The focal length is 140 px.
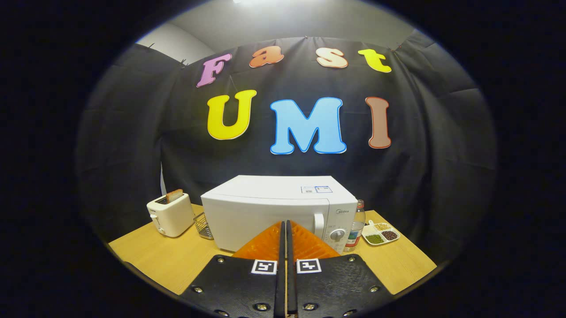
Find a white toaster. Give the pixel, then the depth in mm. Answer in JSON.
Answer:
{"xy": [170, 215], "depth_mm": 372}

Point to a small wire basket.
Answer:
(202, 225)

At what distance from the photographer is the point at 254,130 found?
2.244ft

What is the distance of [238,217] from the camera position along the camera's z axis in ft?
1.015

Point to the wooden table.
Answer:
(168,258)

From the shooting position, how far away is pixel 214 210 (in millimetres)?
314

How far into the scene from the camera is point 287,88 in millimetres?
652

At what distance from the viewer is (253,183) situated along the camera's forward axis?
0.444 metres

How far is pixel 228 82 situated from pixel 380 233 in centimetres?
116.8

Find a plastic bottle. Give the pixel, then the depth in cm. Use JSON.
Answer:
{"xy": [357, 225], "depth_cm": 33.2}

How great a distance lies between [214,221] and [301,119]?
581mm

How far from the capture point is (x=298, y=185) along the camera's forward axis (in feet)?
1.382

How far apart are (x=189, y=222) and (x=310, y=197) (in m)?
0.557

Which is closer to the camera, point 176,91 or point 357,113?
point 357,113

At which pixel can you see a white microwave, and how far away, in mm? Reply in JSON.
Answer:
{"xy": [274, 212], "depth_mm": 298}

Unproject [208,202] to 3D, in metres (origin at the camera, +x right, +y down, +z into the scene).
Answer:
(-0.198, 0.107, 0.314)

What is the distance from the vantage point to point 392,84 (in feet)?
1.765

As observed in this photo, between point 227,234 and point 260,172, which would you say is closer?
point 227,234

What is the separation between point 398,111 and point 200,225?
3.674ft

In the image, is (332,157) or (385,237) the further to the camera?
(332,157)

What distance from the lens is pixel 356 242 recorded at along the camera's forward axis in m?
0.341

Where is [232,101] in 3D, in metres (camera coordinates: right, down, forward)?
(-0.306, -0.405, 0.700)
